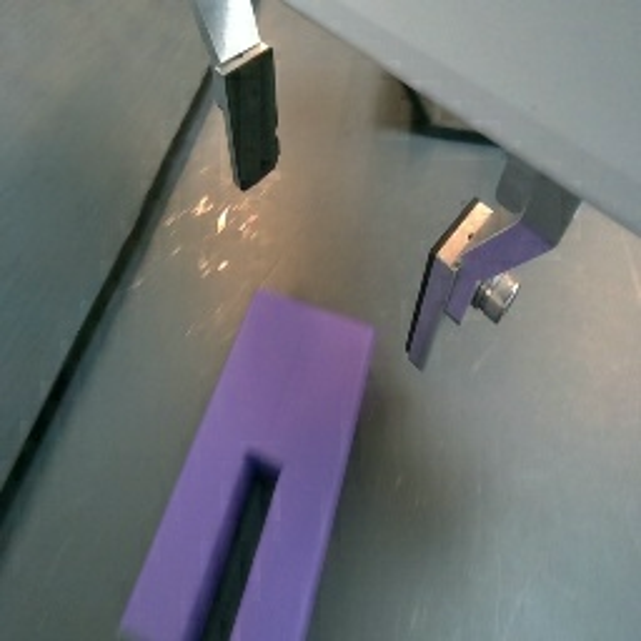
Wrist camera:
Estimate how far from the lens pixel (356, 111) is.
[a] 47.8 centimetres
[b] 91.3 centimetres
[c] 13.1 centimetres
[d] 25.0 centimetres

d

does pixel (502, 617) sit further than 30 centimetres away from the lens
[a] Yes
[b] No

b

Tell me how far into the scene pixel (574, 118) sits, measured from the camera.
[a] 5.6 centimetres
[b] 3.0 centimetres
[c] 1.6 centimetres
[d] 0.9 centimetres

a

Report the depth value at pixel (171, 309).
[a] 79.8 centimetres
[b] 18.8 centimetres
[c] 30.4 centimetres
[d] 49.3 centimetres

b

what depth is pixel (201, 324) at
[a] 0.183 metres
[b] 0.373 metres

a

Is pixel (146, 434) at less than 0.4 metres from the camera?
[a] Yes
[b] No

a

